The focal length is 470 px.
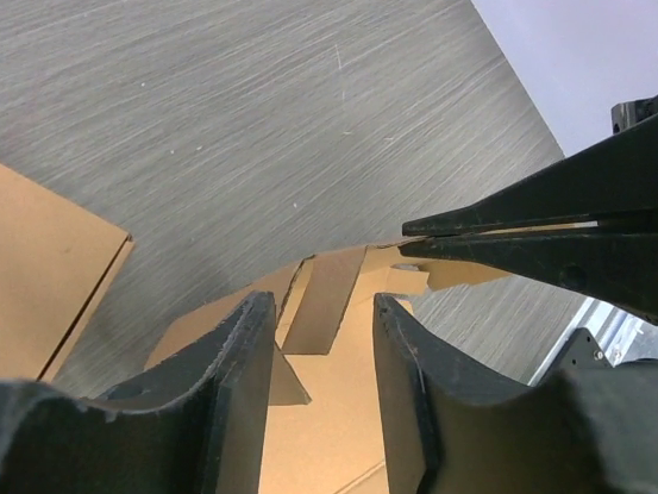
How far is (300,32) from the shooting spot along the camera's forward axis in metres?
0.444

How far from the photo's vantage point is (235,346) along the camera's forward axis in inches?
3.89

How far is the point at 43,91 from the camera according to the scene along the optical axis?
329mm

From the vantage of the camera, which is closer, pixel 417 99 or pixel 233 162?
pixel 233 162

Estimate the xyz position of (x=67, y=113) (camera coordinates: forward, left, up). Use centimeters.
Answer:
(33.4, 18.8, 9.6)

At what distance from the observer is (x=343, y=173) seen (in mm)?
434

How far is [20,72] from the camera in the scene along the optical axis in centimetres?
32.5

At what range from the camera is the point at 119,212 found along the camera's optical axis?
33.6 cm

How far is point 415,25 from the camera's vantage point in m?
0.520

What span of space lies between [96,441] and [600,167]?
0.129m

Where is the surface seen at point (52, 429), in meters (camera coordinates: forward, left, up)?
(0.037, 0.022, -0.014)

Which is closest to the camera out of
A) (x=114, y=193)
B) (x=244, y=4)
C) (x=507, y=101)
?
(x=114, y=193)

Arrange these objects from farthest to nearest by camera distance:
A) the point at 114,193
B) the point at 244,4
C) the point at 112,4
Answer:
the point at 244,4
the point at 112,4
the point at 114,193

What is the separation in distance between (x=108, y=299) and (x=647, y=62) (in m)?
0.601

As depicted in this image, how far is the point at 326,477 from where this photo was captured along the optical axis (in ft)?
1.107

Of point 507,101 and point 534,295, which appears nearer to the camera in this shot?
point 534,295

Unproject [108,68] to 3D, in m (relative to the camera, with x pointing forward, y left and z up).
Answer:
(0.354, 0.167, 0.136)

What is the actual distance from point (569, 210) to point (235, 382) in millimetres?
106

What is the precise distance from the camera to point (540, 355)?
0.505m

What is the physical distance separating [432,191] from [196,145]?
0.239 metres

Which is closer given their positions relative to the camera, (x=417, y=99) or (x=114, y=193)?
(x=114, y=193)

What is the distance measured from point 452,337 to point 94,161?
1.135 ft

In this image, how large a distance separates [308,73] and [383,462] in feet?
1.134
